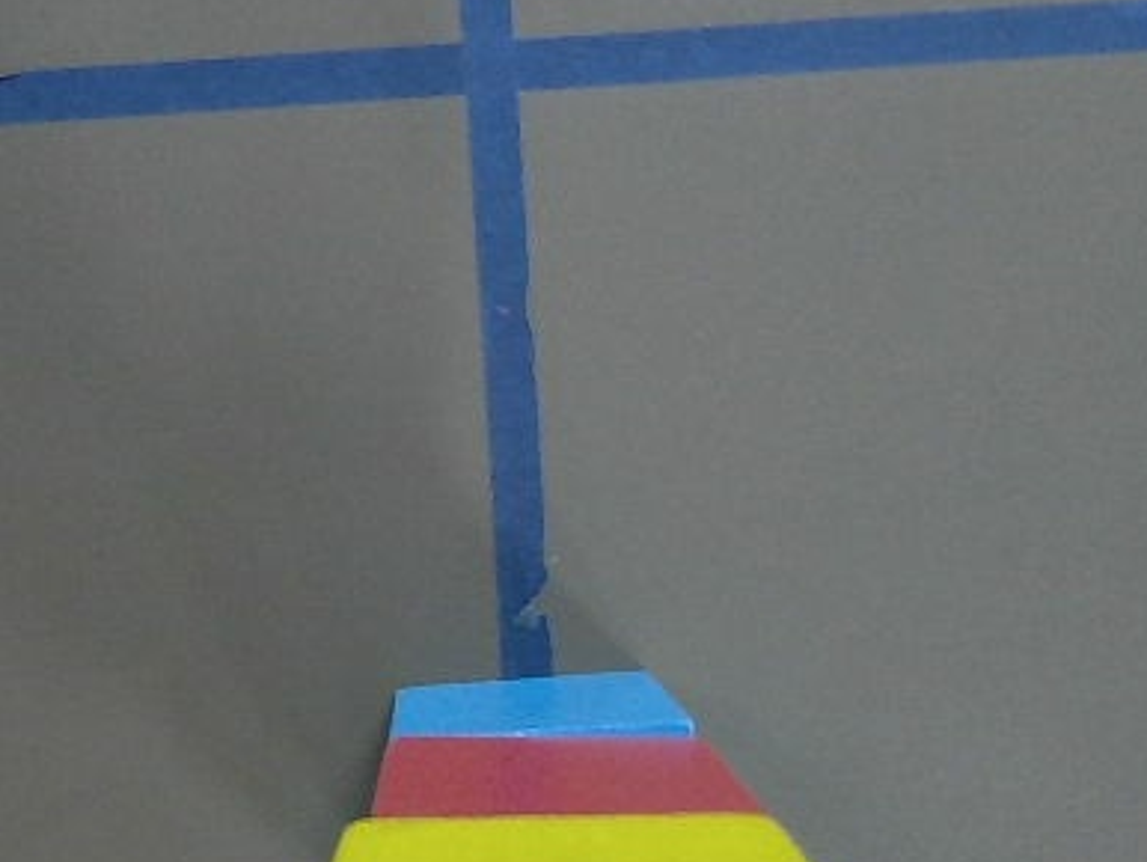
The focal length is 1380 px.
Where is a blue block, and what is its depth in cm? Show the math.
Pixel: (607, 702)
Opposite edges: (396, 706), (675, 704)
Size in the image = √((675 - 396)² + (706 - 704)²) = 279 px
Physical size ≈ 5.0 cm
Depth = focal length × physical size / size in the image = 1380 × 5.0 / 279 = 24.7 cm
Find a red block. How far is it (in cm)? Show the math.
Pixel: (435, 777)
Opposite edges: (378, 777), (735, 777)
Size in the image = 735 - 378 = 357 px
Physical size ≈ 5.1 cm
Depth = focal length × physical size / size in the image = 1380 × 5.1 / 357 = 19.7 cm
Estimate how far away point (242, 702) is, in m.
0.264
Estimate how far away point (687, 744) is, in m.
0.208
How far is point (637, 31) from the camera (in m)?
0.265
